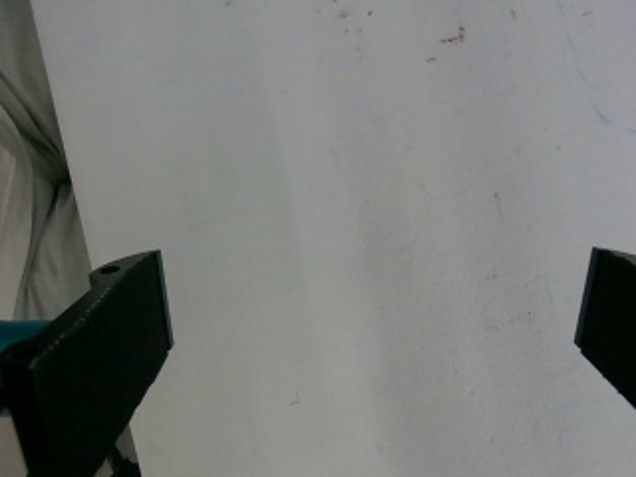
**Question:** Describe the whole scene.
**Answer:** A scuffed white surface with small dark specks and faint blue marks fills most of the view. Black gripper fingers come in from the left and right edges. Along the left side there is wrinkled grey fabric and a bit of something teal.

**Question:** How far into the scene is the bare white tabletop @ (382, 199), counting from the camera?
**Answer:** About 9.5 inches

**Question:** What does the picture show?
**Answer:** It shows a robot gripper's two black fingers over a mostly bare, marked white surface.

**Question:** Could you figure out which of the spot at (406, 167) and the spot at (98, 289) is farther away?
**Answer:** The spot at (406, 167)

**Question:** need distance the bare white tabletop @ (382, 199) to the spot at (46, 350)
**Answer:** About 7.8 inches

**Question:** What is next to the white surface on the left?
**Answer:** Grey, wrinkled fabric is next to the white surface on the left.

